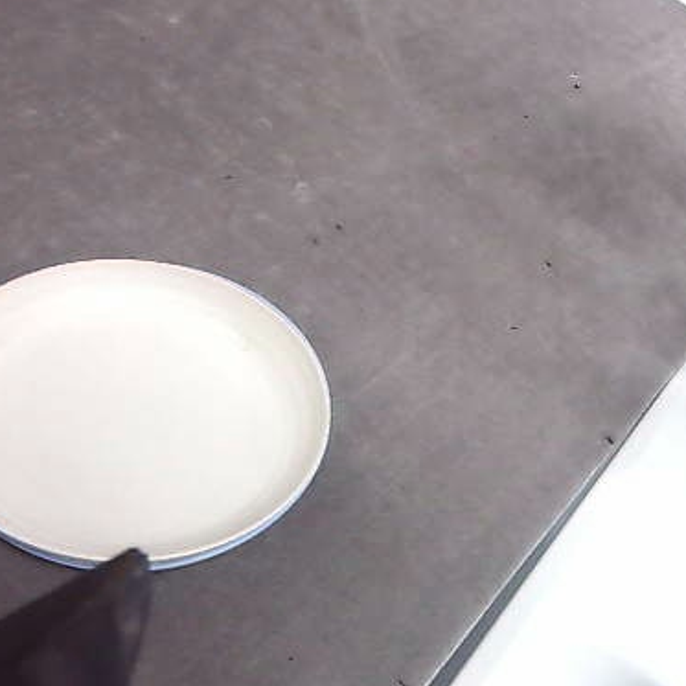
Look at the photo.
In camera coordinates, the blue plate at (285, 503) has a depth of 45.3 cm.
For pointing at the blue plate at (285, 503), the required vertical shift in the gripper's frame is down.
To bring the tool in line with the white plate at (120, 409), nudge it left.
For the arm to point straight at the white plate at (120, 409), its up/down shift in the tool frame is 11.7 cm down.
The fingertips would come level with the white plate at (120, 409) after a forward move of 32.9 cm.
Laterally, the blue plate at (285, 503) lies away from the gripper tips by 9.7 cm left.
